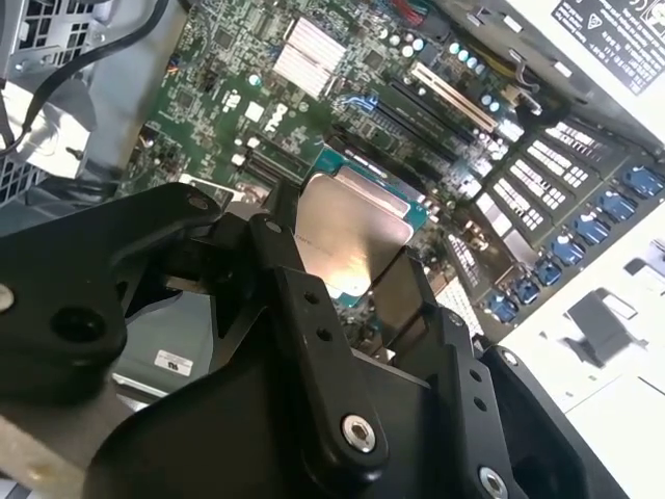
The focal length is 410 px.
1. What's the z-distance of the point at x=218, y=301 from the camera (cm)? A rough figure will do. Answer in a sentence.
The z-distance from the camera to the point at x=218, y=301 is 10 cm.
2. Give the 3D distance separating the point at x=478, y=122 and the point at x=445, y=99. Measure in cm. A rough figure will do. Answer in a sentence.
The actual distance between the point at x=478, y=122 and the point at x=445, y=99 is close to 3 cm.
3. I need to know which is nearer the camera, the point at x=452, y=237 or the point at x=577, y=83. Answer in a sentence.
Of the point at x=577, y=83 and the point at x=452, y=237, the one nearer the lens is the point at x=577, y=83.
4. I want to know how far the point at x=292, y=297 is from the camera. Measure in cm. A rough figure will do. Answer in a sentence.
Along the camera's viewing axis, the point at x=292, y=297 is 8 cm out.
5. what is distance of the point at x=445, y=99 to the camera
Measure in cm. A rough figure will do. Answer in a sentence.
Looking through the camera, the point at x=445, y=99 is about 34 cm away.
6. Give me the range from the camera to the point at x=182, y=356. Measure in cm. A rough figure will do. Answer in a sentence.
Seen from the camera, the point at x=182, y=356 lies at a depth of 36 cm.
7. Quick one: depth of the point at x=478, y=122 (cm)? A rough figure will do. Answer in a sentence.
The point at x=478, y=122 appears at a camera distance of 34 cm.
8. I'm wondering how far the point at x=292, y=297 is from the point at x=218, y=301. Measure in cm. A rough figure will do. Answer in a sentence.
Measured point to point, the point at x=218, y=301 and the point at x=292, y=297 are 3 cm apart.
